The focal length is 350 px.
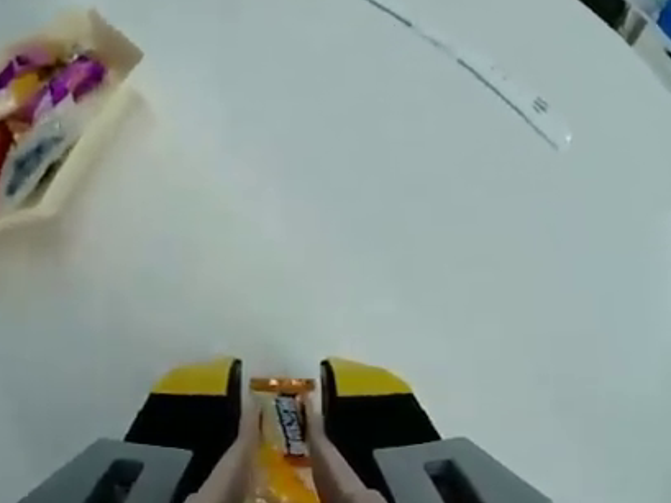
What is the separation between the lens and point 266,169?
7.34 inches

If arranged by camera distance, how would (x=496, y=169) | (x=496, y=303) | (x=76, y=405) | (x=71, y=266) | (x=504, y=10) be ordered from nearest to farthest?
(x=76, y=405) → (x=71, y=266) → (x=496, y=303) → (x=496, y=169) → (x=504, y=10)

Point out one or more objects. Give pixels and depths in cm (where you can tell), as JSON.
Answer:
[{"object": "long white strip", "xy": [499, 84], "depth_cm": 25.5}, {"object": "small orange snack packet", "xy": [287, 425]}, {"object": "tray", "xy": [43, 203], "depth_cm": 12.2}]

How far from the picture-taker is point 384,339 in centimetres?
16.3

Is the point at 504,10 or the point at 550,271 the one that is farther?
the point at 504,10

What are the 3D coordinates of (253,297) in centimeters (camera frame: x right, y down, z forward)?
(-3.8, 2.2, 16.0)

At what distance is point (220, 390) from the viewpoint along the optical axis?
84 mm

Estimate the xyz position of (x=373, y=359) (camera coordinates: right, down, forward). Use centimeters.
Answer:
(1.9, 5.1, 15.9)

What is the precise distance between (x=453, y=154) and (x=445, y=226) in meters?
0.055

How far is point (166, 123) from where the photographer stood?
188 millimetres

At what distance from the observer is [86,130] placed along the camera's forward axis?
0.141 m

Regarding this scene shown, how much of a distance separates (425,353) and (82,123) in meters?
0.222

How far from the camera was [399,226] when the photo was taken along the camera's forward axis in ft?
0.613

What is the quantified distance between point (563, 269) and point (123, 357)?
25.9 centimetres

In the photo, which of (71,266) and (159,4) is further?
(159,4)

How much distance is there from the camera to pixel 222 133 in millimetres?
191

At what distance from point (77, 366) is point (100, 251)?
0.063 meters

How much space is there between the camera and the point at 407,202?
19.3 centimetres
